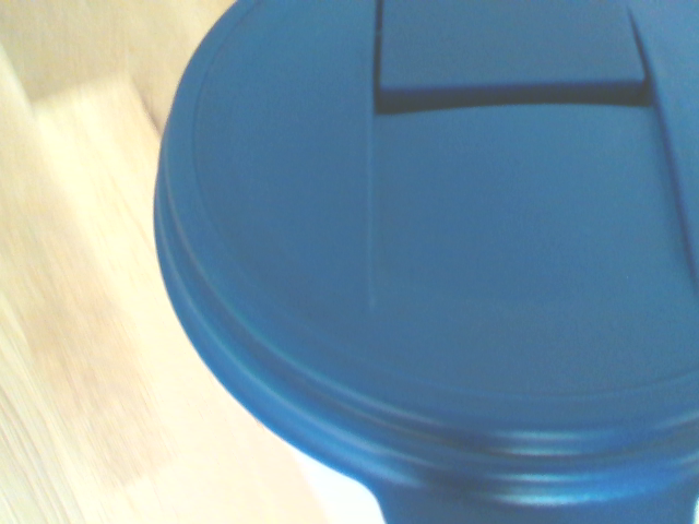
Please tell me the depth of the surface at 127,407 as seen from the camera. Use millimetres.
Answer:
325 millimetres
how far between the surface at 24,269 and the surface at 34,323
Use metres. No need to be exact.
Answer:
0.03 metres
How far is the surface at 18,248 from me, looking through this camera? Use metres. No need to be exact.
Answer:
0.32 metres
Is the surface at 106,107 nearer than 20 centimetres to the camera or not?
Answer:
no
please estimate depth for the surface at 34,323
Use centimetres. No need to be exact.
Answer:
32 centimetres
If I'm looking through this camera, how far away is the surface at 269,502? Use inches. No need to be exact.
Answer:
13 inches
